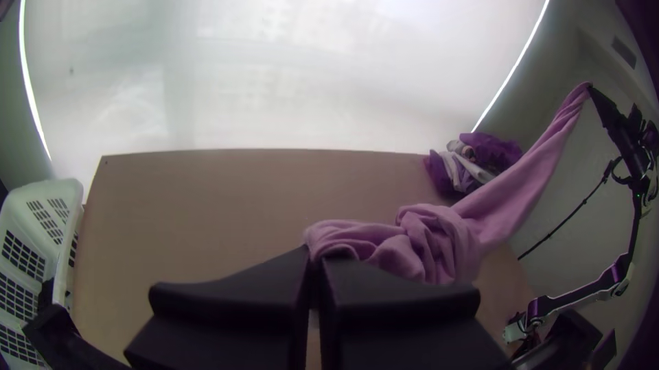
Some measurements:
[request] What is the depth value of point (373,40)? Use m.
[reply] 0.562 meters
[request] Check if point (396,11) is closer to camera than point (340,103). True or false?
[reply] true
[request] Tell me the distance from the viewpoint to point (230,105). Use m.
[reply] 0.599 meters
